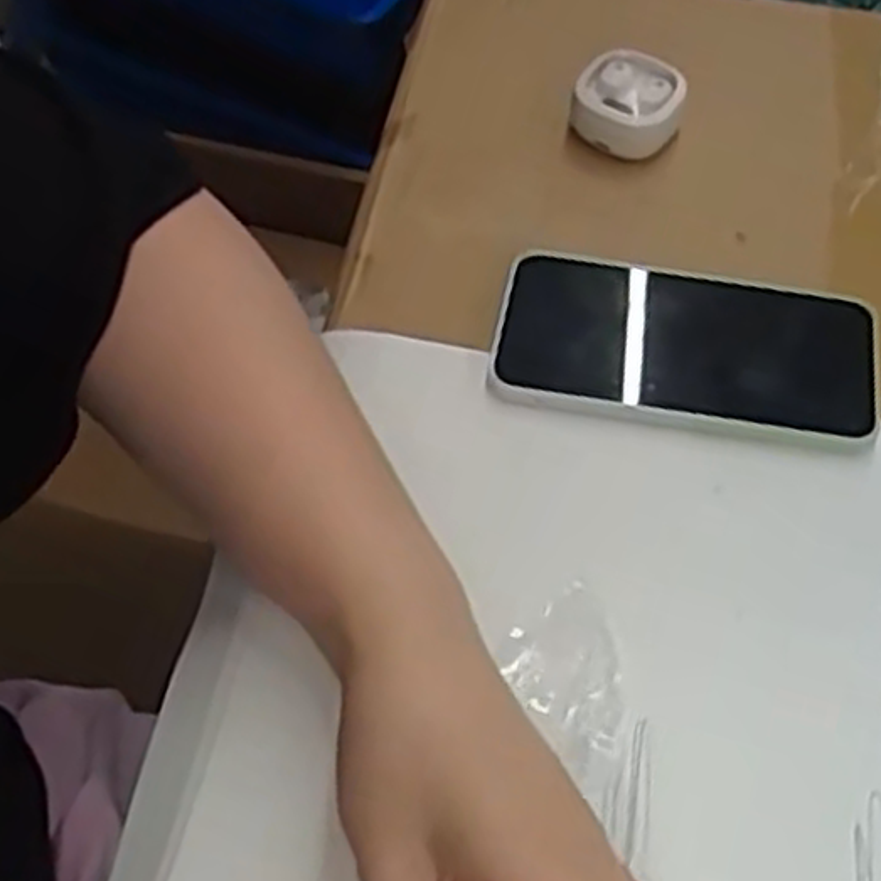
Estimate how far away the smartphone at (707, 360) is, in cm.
47.3
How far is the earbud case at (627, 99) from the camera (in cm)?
55.7
